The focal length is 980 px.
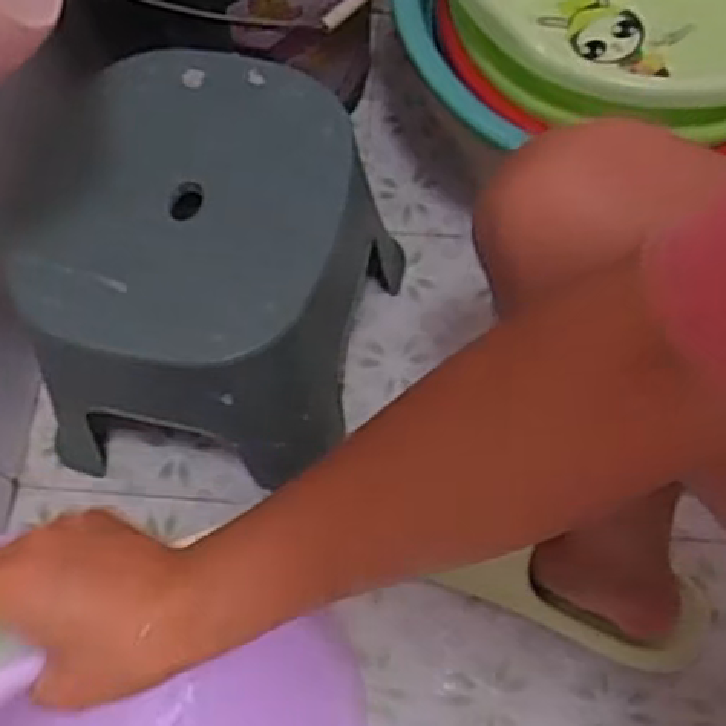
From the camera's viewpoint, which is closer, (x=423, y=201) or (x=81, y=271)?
(x=81, y=271)

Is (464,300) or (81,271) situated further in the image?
(464,300)

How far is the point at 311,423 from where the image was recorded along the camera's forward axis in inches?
31.19

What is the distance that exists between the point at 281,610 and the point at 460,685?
500 mm

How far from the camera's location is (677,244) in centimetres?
33.1

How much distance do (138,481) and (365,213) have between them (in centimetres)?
34.4

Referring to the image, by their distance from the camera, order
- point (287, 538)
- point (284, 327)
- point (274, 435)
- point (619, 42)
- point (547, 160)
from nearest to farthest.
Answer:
1. point (287, 538)
2. point (547, 160)
3. point (284, 327)
4. point (274, 435)
5. point (619, 42)

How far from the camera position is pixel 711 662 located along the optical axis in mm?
860

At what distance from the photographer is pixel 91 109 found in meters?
0.783

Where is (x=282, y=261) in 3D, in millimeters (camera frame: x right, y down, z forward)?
(-59, -75, 718)

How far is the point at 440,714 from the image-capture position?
831 mm

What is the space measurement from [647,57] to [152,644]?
0.811 m

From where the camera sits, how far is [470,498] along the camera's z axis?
0.377 meters

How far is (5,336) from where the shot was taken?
32.69 inches

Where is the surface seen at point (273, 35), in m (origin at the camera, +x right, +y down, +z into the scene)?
(-0.084, -0.305, 0.906)

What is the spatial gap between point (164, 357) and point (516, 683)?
423 millimetres

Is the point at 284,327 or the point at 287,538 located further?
the point at 284,327

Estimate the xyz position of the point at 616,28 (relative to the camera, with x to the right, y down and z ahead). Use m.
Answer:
(0.255, -0.337, 0.987)

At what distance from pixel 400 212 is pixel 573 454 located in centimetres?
71.8

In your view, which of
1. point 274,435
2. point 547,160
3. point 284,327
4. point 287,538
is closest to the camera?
point 287,538

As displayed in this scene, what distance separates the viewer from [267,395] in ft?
2.438

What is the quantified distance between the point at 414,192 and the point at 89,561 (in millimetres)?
732

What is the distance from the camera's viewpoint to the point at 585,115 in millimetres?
801
